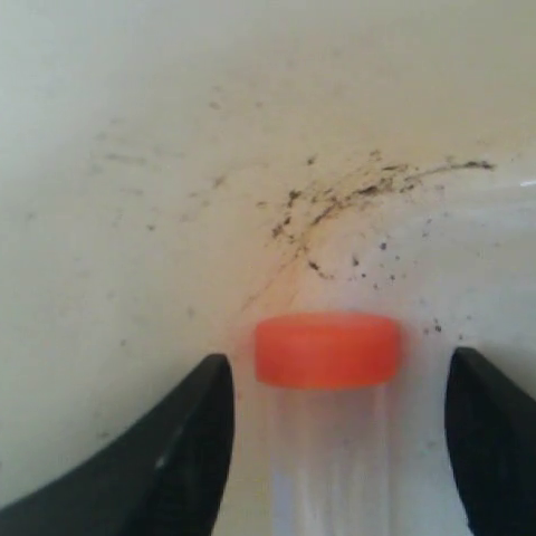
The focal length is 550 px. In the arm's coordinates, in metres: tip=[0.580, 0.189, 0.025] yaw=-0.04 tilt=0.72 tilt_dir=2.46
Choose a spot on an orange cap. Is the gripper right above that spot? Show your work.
Orange cap: at (305, 351)
Spot straight below the gripper: (337, 389)
Offset right in the image ≈ 0.000 m
Offset up in the image ≈ 0.009 m
Image right, in the arm's axes = (cos(yaw), sin(yaw)) = (cos(-0.04), sin(-0.04)) = (0.999, -0.040)
Image up, in the arm's axes = (-sin(yaw), cos(yaw)) = (0.040, 0.999)
Move = offset right × image right + offset up × image up = 0.000 × (0.999, -0.040) + 0.009 × (0.040, 0.999) = (0.000, 0.009) m
New position = tip + move = (0.580, 0.189) + (0.000, 0.009) = (0.580, 0.198) m
Distance to move = √(0.000² + 0.009²) = 0.009 m
Lined up (within 0.02 m)? 0.009 < 0.02, so yes
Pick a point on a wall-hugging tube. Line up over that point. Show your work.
Wall-hugging tube: at (325, 365)
Spot straight below the gripper: (337, 389)
Offset right in the image ≈ 0.004 m
Offset up in the image ≈ 0.006 m
Image right, in the arm's axes = (cos(yaw), sin(yaw)) = (cos(-0.04), sin(-0.04)) = (0.999, -0.040)
Image up, in the arm's axes = (-sin(yaw), cos(yaw)) = (0.040, 0.999)
Move = offset right × image right + offset up × image up = 0.004 × (0.999, -0.040) + 0.006 × (0.040, 0.999) = (0.004, 0.006) m
New position = tip + move = (0.580, 0.189) + (0.004, 0.006) = (0.584, 0.195) m
Distance to move = √(0.004² + 0.006²) = 0.007 m
Lined up before moving (within 0.02 m)? 0.007 < 0.02, so yes
